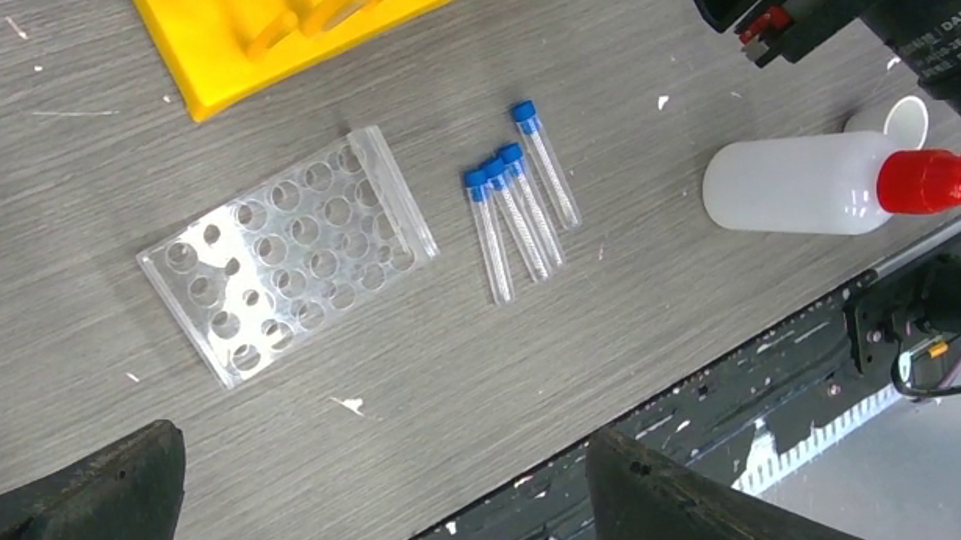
If x were measured leftward from the right edge, which of the white squeeze bottle @ (806,183) and the image centre would have the higher x, the object or the centre?
the centre
Assuming x increases rightward, does the white squeeze bottle @ (806,183) have a smaller x-coordinate than the image's centre pixel?
no
